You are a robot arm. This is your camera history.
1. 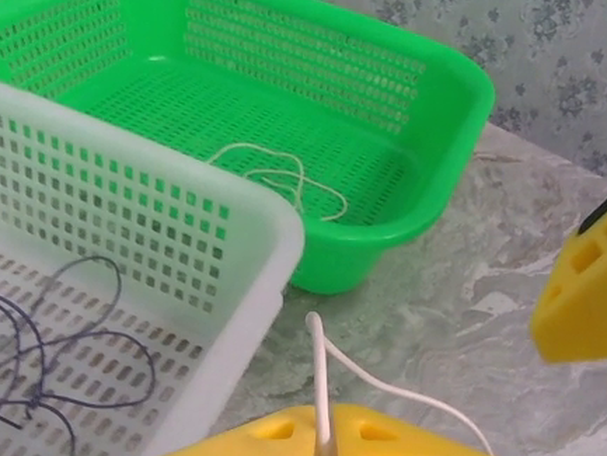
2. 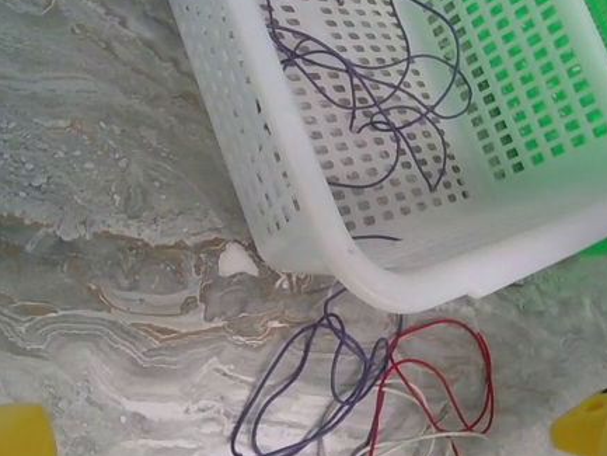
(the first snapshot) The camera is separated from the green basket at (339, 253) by 0.320 m.
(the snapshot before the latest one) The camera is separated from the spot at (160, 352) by 0.335 m.
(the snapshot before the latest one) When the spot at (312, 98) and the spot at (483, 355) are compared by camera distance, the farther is the spot at (312, 98).
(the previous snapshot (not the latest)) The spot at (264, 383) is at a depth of 0.335 m.
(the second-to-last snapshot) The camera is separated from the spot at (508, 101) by 0.626 m.
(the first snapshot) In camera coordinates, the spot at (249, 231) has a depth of 0.300 m.
